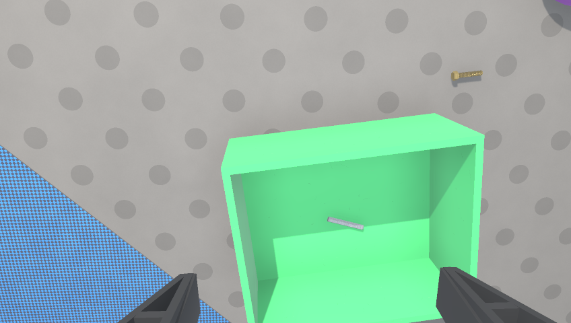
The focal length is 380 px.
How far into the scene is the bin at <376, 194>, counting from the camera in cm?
32.2 centimetres
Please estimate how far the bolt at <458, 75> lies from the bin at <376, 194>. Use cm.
11.2 centimetres
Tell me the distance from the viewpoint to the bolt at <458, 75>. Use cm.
29.2 centimetres
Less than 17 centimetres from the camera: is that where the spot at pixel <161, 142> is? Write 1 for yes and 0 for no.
0
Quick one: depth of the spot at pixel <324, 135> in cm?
27.9 centimetres
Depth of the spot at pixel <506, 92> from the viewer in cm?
30.5 centimetres
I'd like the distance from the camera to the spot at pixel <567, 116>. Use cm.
31.5 centimetres
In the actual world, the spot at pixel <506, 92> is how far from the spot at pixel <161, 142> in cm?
27.5 centimetres
